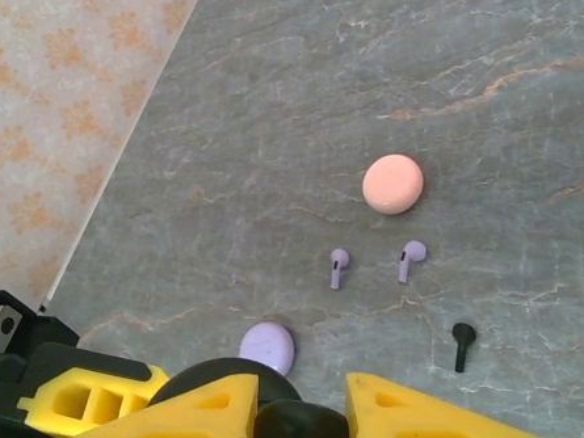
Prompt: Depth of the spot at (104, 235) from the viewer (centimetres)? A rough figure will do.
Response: 63 centimetres

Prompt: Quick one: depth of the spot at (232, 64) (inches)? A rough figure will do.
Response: 24 inches

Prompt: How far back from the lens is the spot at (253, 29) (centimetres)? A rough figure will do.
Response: 61 centimetres

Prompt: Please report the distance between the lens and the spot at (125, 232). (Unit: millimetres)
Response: 611 millimetres

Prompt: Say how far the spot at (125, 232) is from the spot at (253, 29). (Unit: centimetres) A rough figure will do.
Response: 29 centimetres

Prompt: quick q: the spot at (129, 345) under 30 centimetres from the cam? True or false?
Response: False

